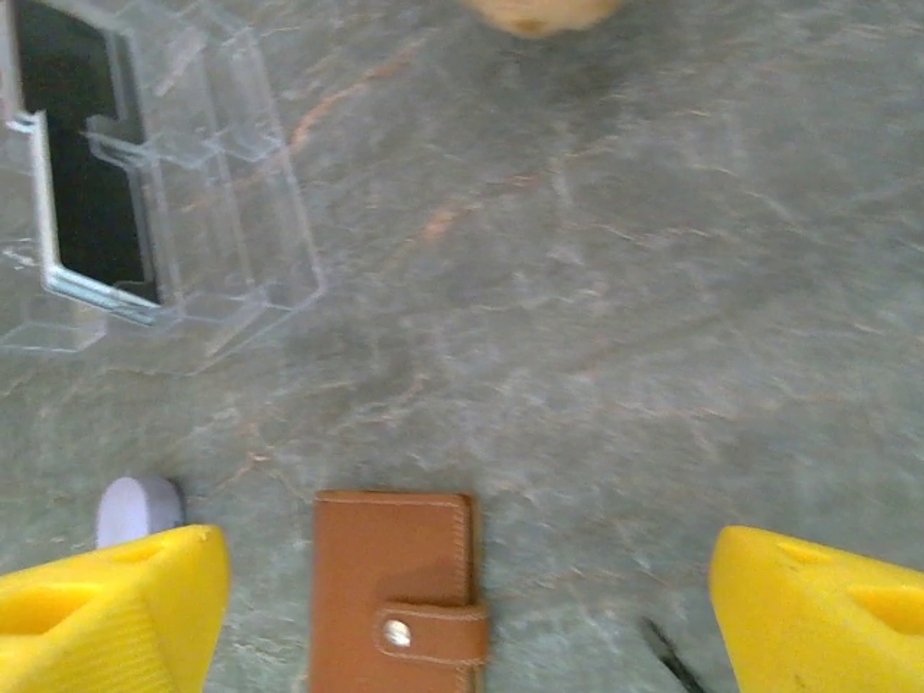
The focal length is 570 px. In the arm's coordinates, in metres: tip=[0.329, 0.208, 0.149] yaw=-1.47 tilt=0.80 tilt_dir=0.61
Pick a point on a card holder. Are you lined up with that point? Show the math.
Card holder: pixel (393, 592)
Where the gripper would land, going straight down: (631, 507)
Error right in the image: about -0.092 m
Error up in the image: about -0.035 m
Image right, in the arm's axes = (cos(yaw), sin(yaw)) = (cos(-1.47), sin(-1.47)) = (0.101, -0.995)
Image up, in the arm's axes = (-sin(yaw), cos(yaw)) = (0.995, 0.101)
Move = error right * image right + error up * image up = -0.092 * (0.101, -0.995) + (-0.035) * (0.995, 0.101) = (-0.044, 0.088) m
Goal = tip + move = (0.329, 0.208) + (-0.044, 0.088) = (0.285, 0.296) m
Distance to move = sqrt((-0.044)^2 + 0.088^2) = 0.098 m
Lined up (within 0.02 m)? 0.098 >= 0.02, so no
